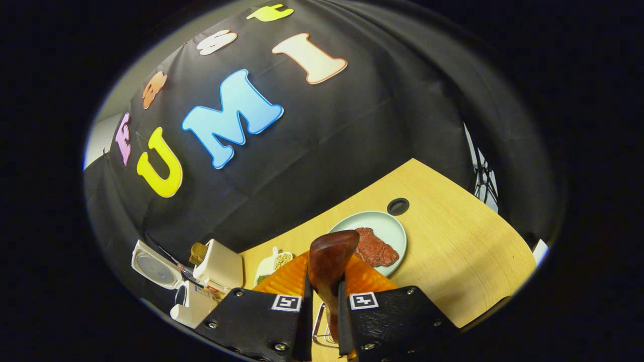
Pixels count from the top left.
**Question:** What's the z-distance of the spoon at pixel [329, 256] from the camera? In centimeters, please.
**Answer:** 7.9 cm

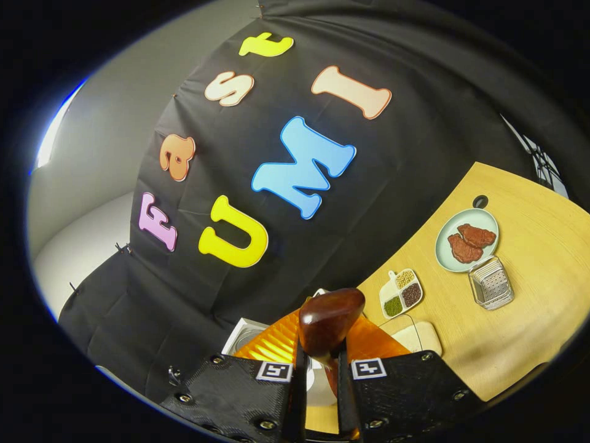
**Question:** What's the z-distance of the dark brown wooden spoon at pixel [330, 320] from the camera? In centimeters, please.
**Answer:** 7.3 cm

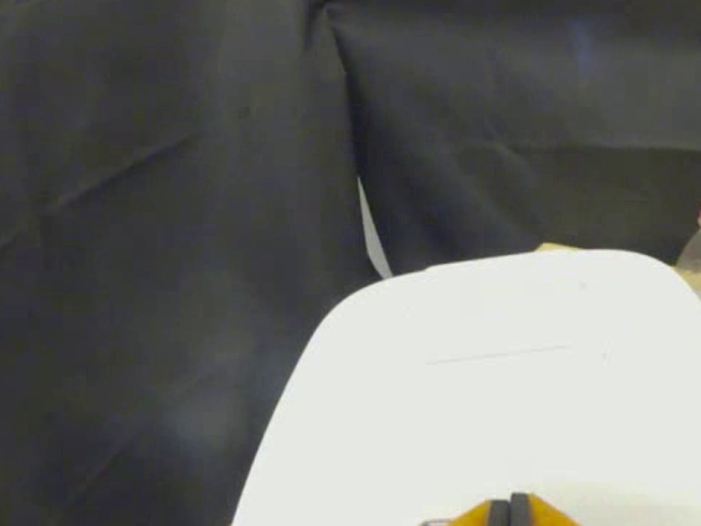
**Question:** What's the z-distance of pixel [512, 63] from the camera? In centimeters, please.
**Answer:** 61.0 cm

